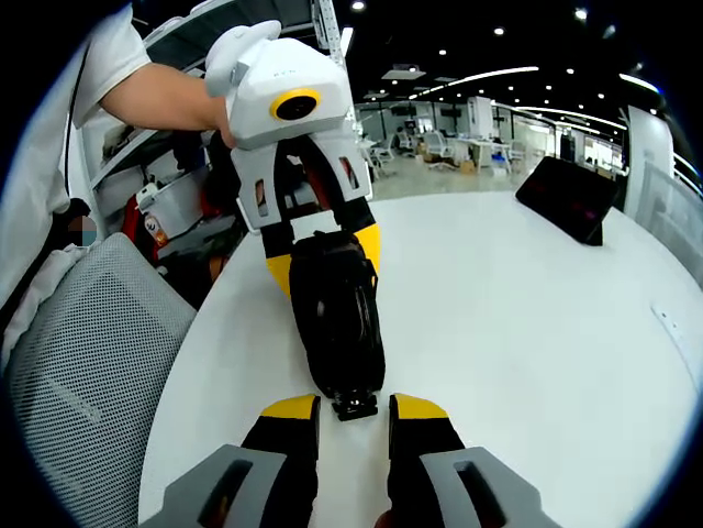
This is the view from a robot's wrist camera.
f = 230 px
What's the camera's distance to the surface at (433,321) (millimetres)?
184 mm or so.

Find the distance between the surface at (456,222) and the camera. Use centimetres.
Roughly 33 cm.

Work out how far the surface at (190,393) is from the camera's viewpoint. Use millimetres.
It's 148 mm away.

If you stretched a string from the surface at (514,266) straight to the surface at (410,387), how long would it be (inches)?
About 8 in.

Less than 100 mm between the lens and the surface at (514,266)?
no

